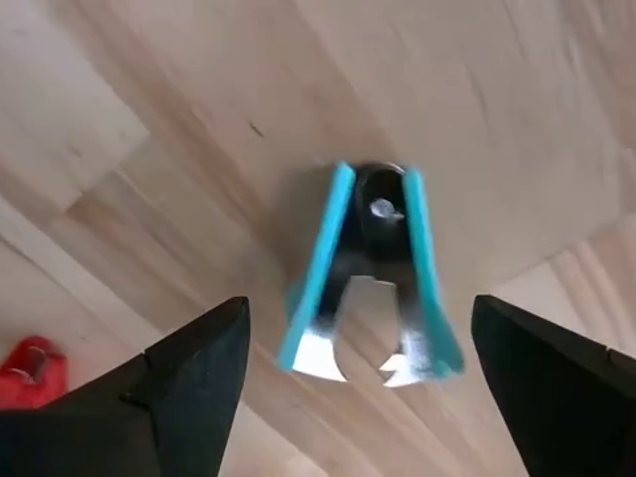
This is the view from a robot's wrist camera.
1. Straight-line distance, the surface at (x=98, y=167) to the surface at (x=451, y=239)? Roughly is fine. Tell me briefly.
Estimated: 9 centimeters.
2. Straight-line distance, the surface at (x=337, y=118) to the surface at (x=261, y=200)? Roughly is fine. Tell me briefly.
Estimated: 3 centimeters.
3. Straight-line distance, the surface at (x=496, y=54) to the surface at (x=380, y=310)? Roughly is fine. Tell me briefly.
Estimated: 7 centimeters.
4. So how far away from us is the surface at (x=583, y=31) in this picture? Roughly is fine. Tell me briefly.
The surface at (x=583, y=31) sits about 9 centimeters away.
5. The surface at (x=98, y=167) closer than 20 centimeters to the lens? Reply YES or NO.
YES
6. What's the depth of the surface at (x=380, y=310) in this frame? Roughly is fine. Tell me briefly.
12 centimeters or so.
